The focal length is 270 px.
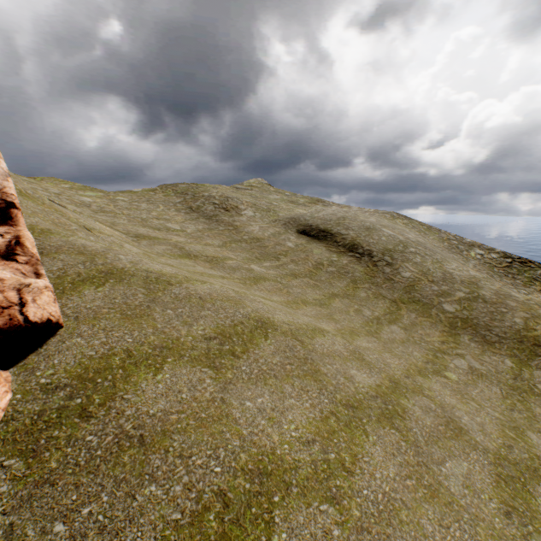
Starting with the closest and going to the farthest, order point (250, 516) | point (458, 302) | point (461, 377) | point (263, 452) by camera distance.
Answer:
1. point (250, 516)
2. point (263, 452)
3. point (461, 377)
4. point (458, 302)

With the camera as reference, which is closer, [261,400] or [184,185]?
[261,400]

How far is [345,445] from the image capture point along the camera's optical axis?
531 cm

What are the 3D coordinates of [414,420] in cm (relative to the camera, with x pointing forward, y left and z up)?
(732, -386, -402)

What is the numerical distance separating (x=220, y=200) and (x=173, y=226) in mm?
9685

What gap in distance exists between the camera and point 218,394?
5.36 meters

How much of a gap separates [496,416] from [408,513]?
24.4ft

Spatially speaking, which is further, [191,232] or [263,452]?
[191,232]

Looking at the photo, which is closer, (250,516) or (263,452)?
(250,516)

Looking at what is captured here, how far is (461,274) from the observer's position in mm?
20841

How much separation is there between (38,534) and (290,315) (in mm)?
8075

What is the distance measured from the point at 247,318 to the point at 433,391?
718 cm

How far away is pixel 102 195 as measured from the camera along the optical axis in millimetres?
26225

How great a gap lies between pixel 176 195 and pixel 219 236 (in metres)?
13.8

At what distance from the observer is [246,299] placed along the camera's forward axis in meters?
9.52

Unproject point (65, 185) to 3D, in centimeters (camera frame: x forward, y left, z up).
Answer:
(2566, 1921, 793)

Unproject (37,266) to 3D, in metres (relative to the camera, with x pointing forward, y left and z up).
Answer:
(6.18, 5.25, 0.10)

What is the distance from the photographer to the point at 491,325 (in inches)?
612

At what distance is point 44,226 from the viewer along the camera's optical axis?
29.3ft

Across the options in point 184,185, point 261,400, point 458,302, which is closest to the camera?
point 261,400

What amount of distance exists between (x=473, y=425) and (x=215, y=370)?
818 centimetres

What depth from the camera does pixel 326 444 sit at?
513cm

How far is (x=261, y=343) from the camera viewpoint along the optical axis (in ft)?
24.0
